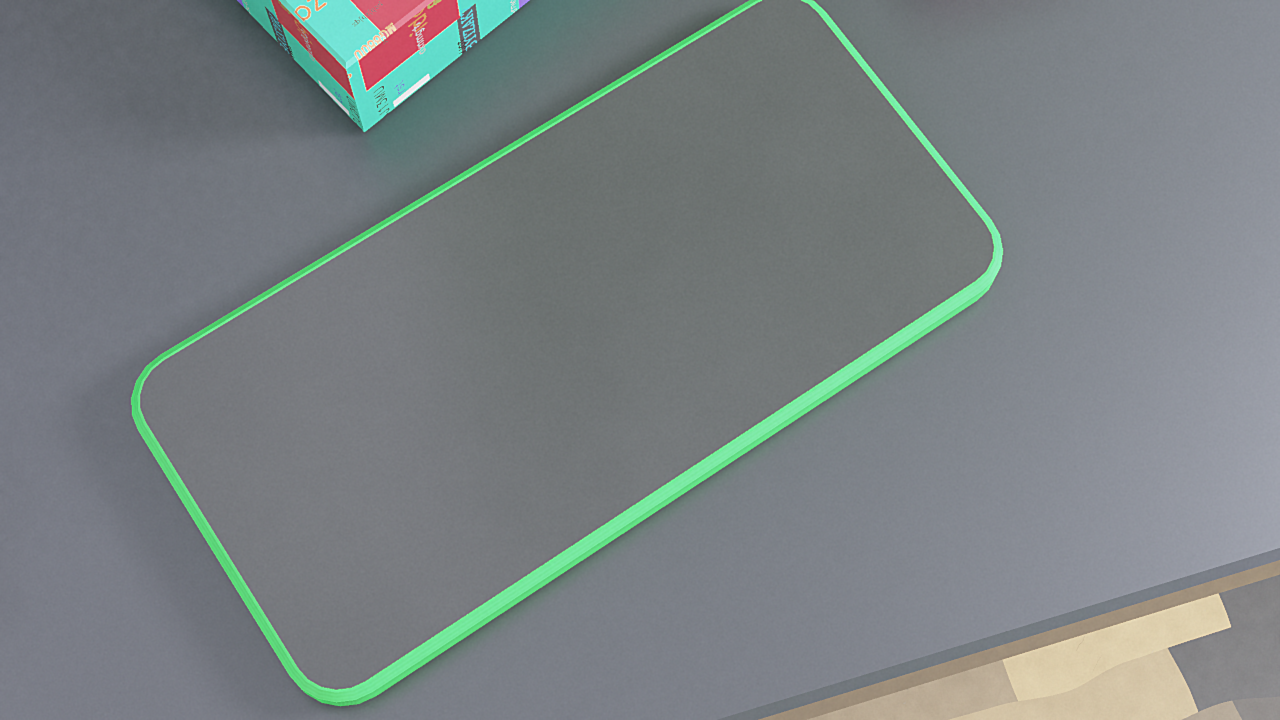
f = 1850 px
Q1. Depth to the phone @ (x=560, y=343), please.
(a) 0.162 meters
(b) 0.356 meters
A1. (b) 0.356 meters

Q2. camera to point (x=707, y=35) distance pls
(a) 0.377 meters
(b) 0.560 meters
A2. (a) 0.377 meters

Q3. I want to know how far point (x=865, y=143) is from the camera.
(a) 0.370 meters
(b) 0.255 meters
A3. (a) 0.370 meters

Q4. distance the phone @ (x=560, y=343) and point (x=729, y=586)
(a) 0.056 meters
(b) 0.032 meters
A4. (a) 0.056 meters

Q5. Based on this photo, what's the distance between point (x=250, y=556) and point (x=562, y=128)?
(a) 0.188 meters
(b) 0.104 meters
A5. (b) 0.104 meters

